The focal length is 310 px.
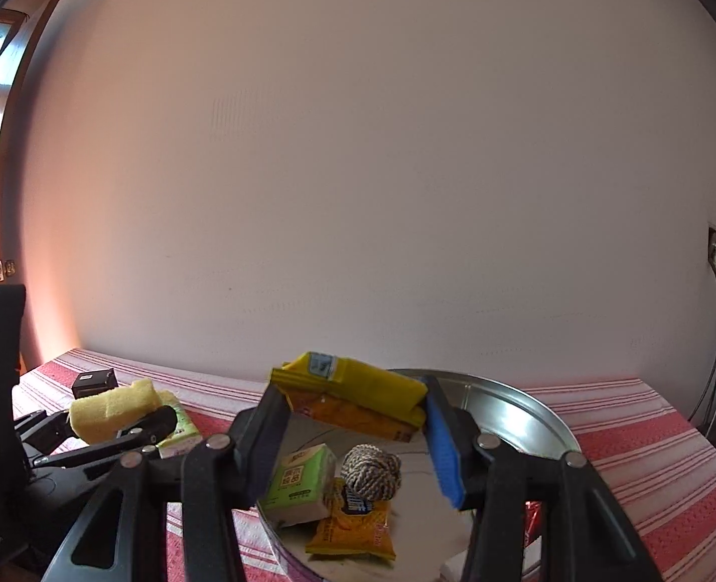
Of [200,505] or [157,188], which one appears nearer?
[200,505]

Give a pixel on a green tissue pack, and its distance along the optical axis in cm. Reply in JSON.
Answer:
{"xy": [301, 484], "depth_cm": 18.1}

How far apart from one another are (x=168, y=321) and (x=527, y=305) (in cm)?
53.5

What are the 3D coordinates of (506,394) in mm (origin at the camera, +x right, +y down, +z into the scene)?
(153, 104, 276)

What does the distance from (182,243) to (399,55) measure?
39.8 centimetres

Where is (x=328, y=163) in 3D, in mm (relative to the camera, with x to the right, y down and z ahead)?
(-35, -156, 350)

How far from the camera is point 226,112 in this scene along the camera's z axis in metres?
0.346

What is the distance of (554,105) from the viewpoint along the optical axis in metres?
0.295

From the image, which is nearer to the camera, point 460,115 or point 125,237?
point 460,115

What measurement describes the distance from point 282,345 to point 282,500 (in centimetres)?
25.5

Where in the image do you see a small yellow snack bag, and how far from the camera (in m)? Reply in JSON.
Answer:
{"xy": [353, 527], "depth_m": 0.160}

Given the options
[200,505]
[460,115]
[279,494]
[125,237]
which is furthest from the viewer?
[125,237]

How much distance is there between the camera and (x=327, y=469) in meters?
0.197

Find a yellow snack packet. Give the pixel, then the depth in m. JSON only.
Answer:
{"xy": [356, 396], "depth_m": 0.101}

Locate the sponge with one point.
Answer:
[110,411]

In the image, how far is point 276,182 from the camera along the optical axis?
363mm

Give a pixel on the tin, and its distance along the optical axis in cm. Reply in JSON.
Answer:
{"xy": [537, 419], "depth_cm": 24.1}

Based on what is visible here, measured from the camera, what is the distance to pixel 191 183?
0.375m

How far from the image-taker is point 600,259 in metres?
0.335

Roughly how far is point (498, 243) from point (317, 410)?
0.327 metres

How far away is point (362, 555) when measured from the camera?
14.7 centimetres

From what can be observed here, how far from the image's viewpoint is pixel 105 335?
45.9 cm

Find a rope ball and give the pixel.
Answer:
[371, 469]
